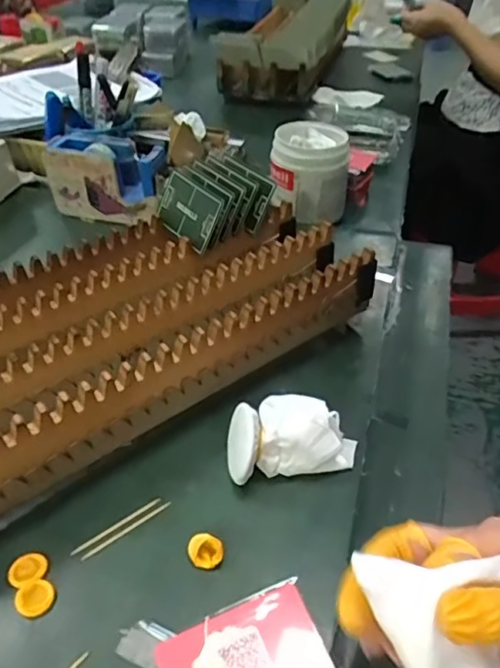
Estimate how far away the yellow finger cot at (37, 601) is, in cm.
31.7
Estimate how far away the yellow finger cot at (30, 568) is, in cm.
33.0
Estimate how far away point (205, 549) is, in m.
0.33
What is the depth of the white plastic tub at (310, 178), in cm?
66.8
